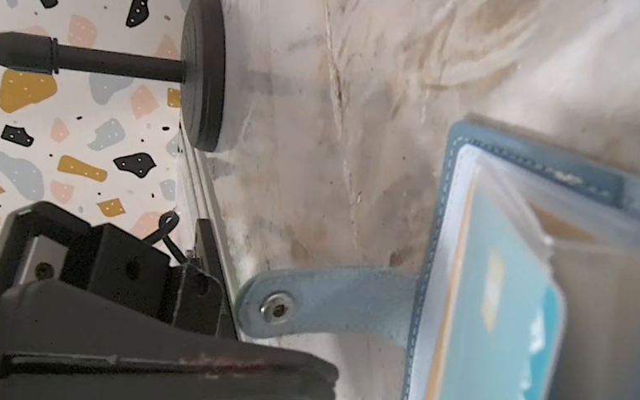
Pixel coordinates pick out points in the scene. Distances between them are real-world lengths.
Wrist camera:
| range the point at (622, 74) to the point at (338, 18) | 14.1 centimetres |
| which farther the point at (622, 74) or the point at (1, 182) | the point at (1, 182) |
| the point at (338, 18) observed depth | 22.1 centimetres |
